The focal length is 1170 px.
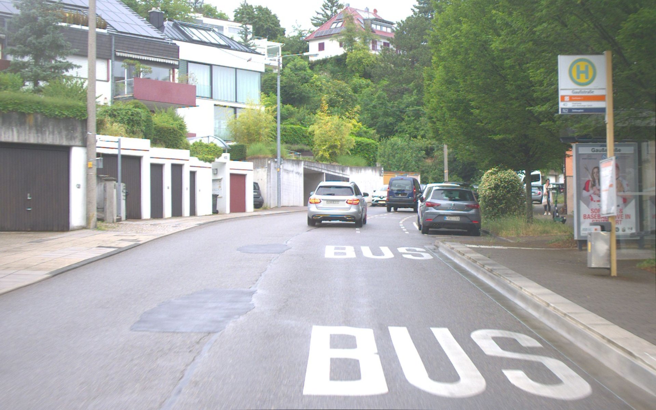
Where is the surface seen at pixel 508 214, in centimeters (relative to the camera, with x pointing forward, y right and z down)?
(3871, 603, 45)

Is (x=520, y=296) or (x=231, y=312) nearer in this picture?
(x=231, y=312)

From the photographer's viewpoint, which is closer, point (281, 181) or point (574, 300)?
point (574, 300)

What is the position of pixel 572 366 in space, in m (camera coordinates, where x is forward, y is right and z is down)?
(10.12, 2.14, 1.42)

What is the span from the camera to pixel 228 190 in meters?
57.1

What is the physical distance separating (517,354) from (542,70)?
12.1 m

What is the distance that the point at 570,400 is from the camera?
8.54m

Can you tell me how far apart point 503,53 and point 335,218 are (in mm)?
13334

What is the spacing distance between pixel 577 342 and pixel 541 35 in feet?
35.5

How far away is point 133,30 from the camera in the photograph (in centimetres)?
6463

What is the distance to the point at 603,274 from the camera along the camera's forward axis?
1805cm

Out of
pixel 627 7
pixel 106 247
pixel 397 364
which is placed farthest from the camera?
pixel 106 247

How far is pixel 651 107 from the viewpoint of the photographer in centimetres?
1975

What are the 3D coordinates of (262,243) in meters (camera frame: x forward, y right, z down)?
(26.68, -1.45, 0.95)

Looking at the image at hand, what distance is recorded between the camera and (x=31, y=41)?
182 ft

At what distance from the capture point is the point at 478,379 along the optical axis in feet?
30.9

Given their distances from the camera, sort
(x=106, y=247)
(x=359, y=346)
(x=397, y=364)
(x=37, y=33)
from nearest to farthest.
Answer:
(x=397, y=364), (x=359, y=346), (x=106, y=247), (x=37, y=33)

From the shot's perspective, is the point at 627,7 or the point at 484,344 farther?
the point at 627,7

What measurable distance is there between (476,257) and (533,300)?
6.88m

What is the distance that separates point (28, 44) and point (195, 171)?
11.2m

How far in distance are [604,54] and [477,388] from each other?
10.3 meters

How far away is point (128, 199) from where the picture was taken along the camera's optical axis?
3765 cm

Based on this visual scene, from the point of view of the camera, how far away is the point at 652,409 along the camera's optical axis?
27.3ft
